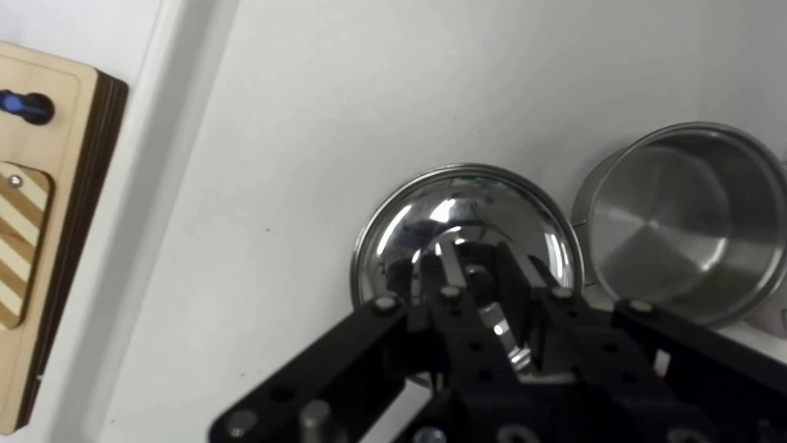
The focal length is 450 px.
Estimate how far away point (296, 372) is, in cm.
9.6
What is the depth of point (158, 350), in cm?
25.9
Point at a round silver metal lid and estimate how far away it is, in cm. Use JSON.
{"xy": [468, 202], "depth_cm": 18.4}
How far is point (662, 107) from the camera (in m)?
0.247
